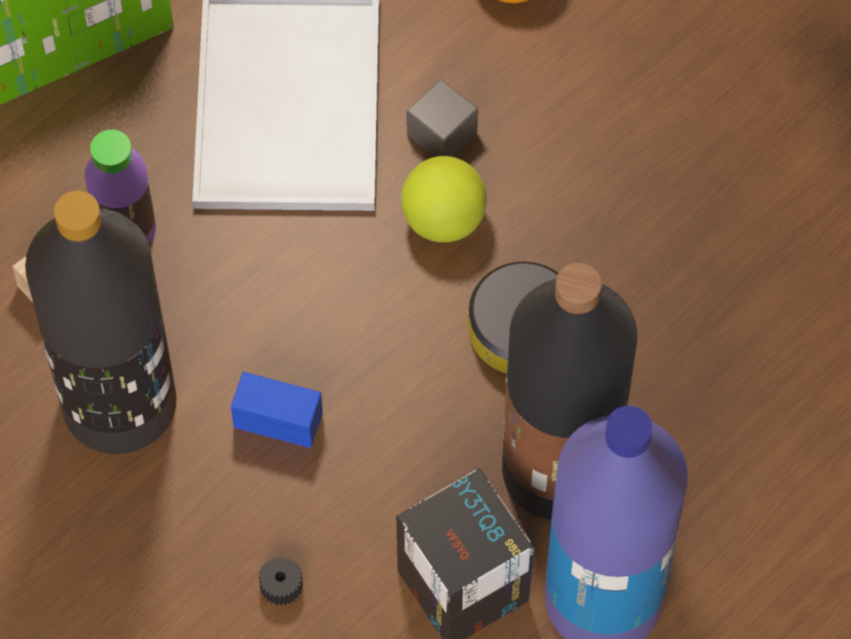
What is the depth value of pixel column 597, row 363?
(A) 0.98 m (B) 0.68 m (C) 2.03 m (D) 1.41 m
C

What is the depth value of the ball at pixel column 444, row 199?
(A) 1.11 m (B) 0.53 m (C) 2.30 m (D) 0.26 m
C

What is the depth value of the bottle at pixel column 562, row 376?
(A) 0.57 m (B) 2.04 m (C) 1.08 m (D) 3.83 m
B

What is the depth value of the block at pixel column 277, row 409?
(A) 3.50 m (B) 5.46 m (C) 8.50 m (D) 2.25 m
D

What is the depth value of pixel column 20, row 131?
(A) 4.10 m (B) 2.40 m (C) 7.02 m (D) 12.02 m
B

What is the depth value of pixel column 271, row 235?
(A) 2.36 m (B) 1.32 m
A

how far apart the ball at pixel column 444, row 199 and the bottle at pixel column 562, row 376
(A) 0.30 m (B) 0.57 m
A

